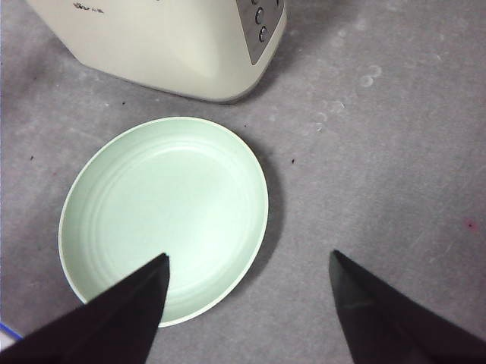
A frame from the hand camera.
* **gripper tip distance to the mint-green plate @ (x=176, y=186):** 9.4 inches.
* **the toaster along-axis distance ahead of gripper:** 8.4 inches.
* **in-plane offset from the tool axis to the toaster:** Left by 1.4 inches, up by 2.8 inches.
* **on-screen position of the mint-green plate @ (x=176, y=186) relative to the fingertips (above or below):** Above.
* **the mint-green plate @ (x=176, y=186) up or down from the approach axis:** Down.
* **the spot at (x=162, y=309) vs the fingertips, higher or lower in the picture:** Lower.
